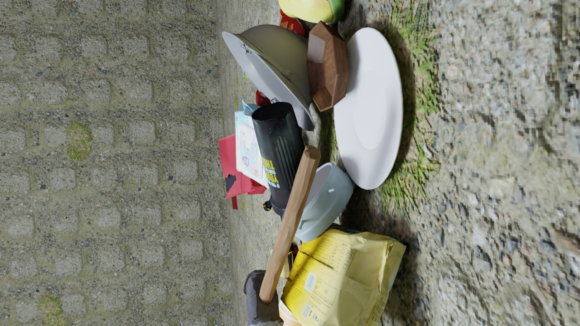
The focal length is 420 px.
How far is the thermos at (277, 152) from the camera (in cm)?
73.8
